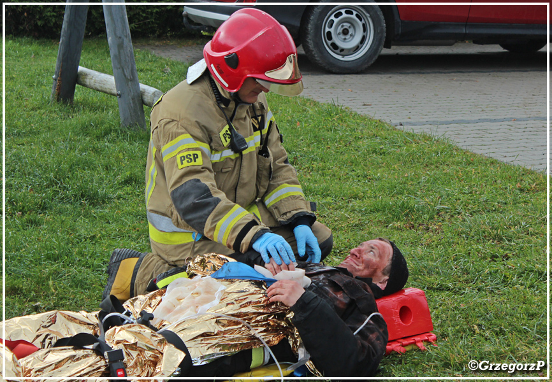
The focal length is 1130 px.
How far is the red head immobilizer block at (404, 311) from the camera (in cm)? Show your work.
Opposite edges: (379, 312), (426, 299)
Physical size ≈ 26.4 cm
Size in the image = √((426 - 379)² + (312 - 299)²) = 49 px
Distance from the camera = focal length × physical size / size in the image = 1130 × 26.4 / 49 = 608.8 cm
